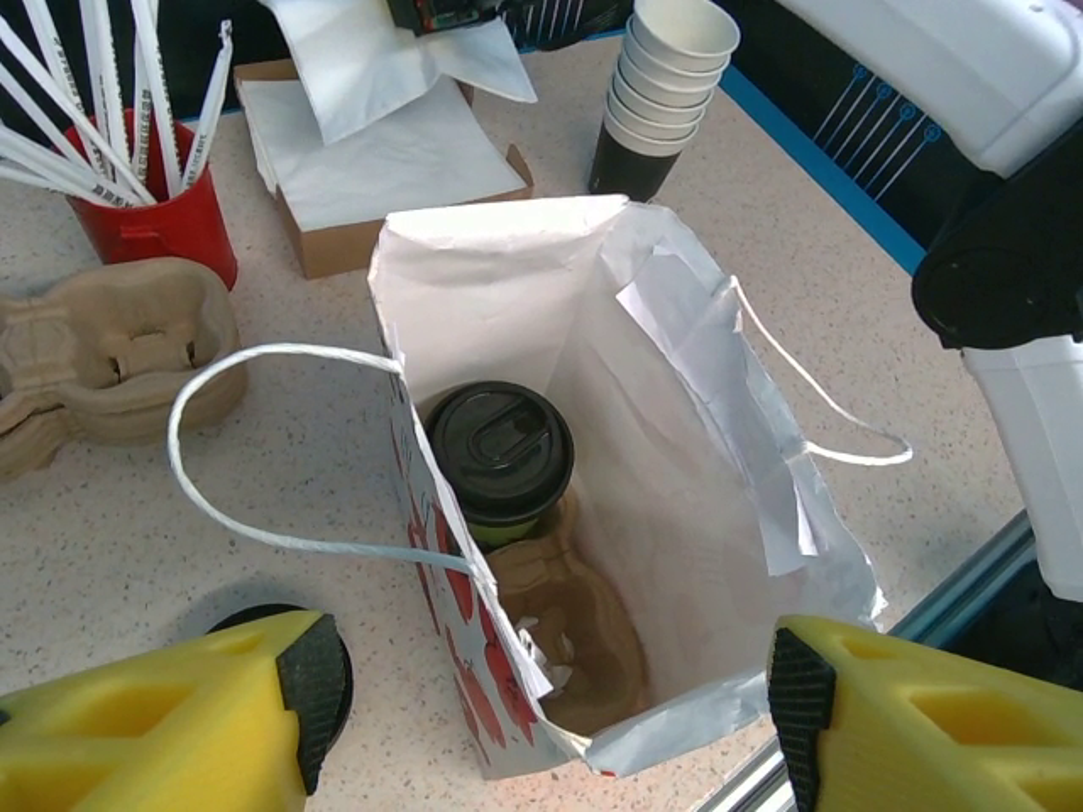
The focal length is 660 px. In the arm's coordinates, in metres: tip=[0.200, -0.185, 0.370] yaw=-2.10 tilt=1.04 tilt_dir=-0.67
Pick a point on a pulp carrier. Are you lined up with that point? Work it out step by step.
Pulp carrier: at (584, 618)
Spot straight below the gripper: (413, 768)
Offset right in the picture ≈ 0.097 m
Offset up in the picture ≈ 0.087 m
Picture right, in the arm's axes = (cos(yaw), sin(yaw)) = (cos(-2.10), sin(-2.10)) = (-0.505, -0.863)
Picture up, in the arm's axes = (-sin(yaw), cos(yaw)) = (0.863, -0.505)
Move = offset right · picture right + offset up · picture up = 0.097 · (-0.505, -0.863) + 0.087 · (0.863, -0.505) = (0.026, -0.128) m
Target = tip + move = (0.200, -0.185) + (0.026, -0.128) = (0.226, -0.313) m
Length of the move = √(0.026² + (-0.128)²) = 0.131 m
Lined up (within 0.02 m)? 0.131 ≥ 0.02, so no
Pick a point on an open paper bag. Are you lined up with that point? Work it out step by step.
Open paper bag: at (508, 288)
Spot straight below the gripper: (413, 768)
Offset right in the picture ≈ 0.013 m
Offset up in the picture ≈ 0.203 m
Picture right, in the arm's axes = (cos(yaw), sin(yaw)) = (cos(-2.10), sin(-2.10)) = (-0.505, -0.863)
Picture up, in the arm's axes = (-sin(yaw), cos(yaw)) = (0.863, -0.505)
Move = offset right · picture right + offset up · picture up = 0.013 · (-0.505, -0.863) + 0.203 · (0.863, -0.505) = (0.169, -0.114) m
Target = tip + move = (0.200, -0.185) + (0.169, -0.114) = (0.369, -0.299) m
Length of the move = √(0.169² + (-0.114)²) = 0.204 m
Lined up (within 0.02 m)? 0.204 ≥ 0.02, so no
